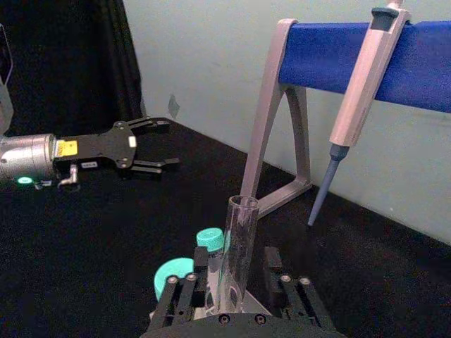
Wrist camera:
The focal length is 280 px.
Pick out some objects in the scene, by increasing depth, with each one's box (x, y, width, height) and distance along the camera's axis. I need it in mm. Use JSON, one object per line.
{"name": "teal round lid", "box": [154, 258, 40, 43], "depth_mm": 194}
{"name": "plastic tube with teal cap", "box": [197, 228, 27, 87], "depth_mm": 216}
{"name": "teal round lid", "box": [197, 227, 27, 25], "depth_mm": 216}
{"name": "pipette", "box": [308, 0, 102, 226], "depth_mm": 225}
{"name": "black curtain", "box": [0, 0, 142, 136], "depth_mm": 850}

